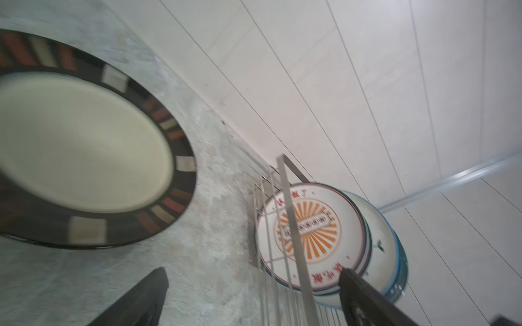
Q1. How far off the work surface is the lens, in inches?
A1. 8.2 inches

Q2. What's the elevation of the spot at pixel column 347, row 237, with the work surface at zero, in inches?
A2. 5.9 inches

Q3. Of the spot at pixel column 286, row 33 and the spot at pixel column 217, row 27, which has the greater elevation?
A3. The spot at pixel column 286, row 33

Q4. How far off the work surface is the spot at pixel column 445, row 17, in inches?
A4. 20.0 inches

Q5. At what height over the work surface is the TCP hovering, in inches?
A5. 5.5 inches

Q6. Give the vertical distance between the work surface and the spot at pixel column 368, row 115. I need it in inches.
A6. 12.4 inches

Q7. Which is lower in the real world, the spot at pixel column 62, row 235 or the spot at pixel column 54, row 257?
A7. The spot at pixel column 54, row 257

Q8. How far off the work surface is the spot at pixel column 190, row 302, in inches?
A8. 0.0 inches

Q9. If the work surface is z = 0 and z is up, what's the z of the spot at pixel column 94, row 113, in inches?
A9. 0.6 inches

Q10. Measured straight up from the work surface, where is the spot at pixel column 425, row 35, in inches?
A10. 18.6 inches

